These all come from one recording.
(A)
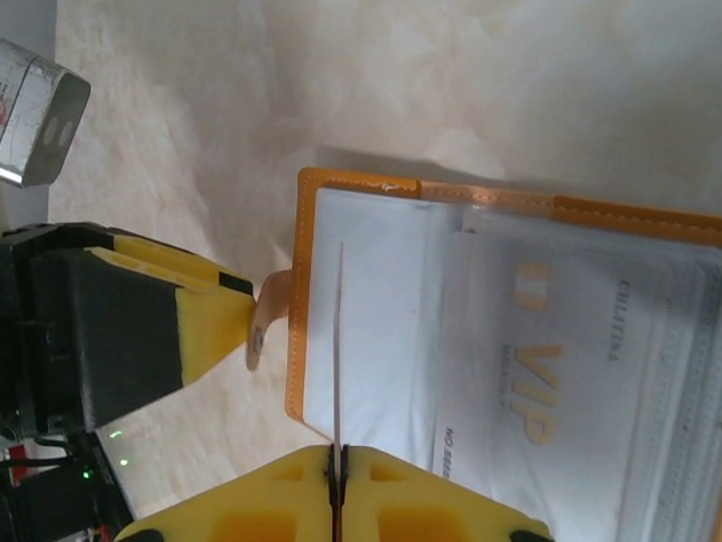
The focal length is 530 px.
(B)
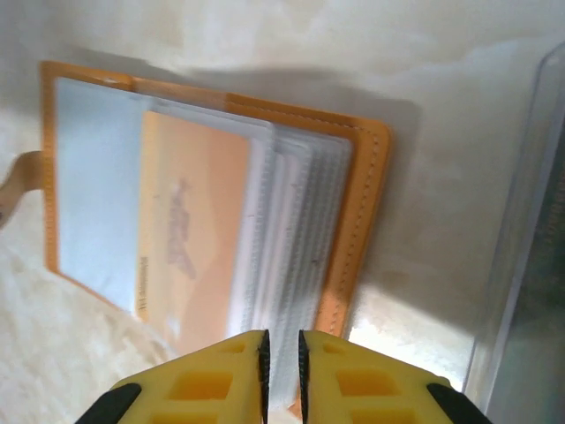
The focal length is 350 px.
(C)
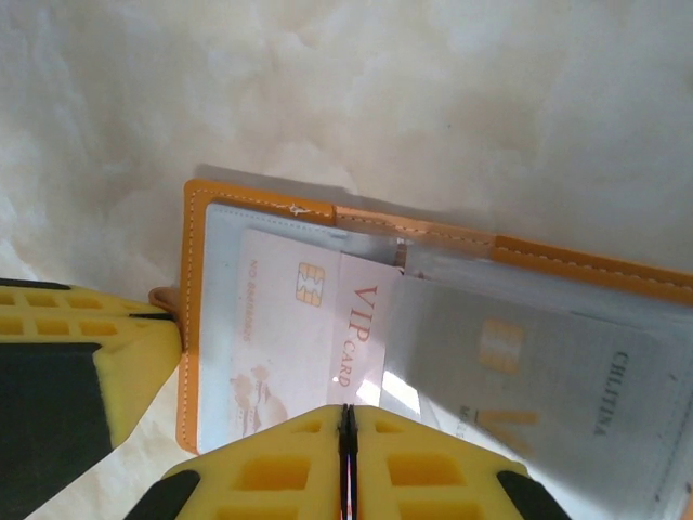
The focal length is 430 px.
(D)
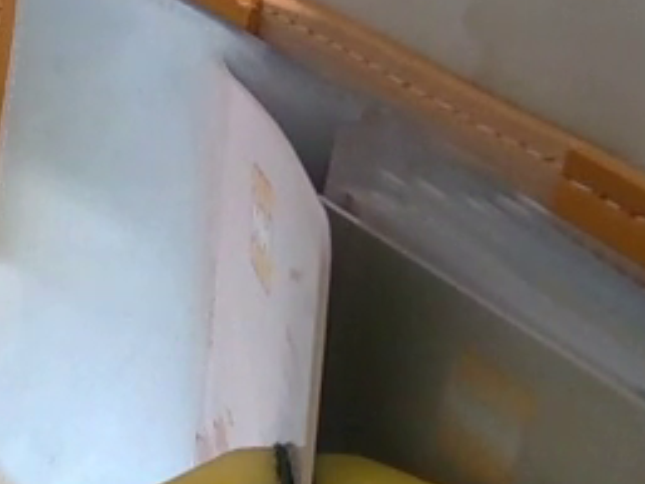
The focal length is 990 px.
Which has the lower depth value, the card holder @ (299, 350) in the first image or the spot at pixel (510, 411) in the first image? the spot at pixel (510, 411) in the first image
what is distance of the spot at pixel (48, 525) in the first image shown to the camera 16.8 inches
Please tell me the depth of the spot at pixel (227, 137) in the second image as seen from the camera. 3.8 inches
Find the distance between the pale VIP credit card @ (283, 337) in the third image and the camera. 5.1 inches
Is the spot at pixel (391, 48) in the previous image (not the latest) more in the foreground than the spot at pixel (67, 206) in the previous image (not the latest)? yes
